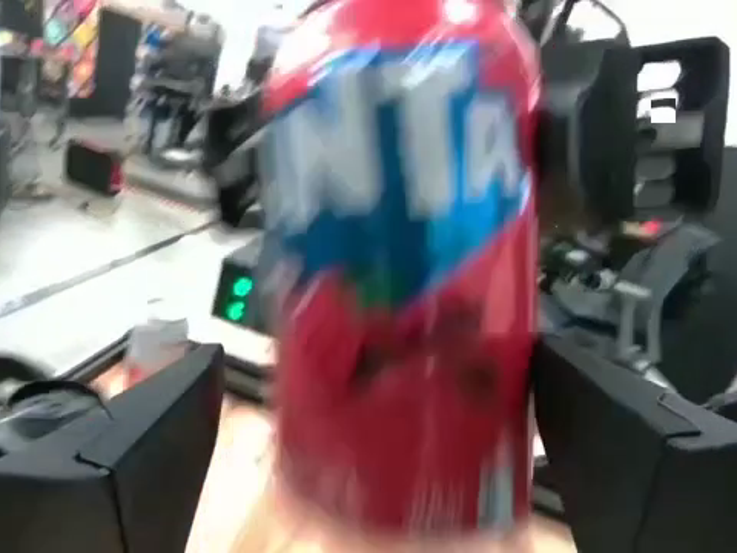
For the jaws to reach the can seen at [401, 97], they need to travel 0.01 m right, 0.06 m up and 0.01 m back.
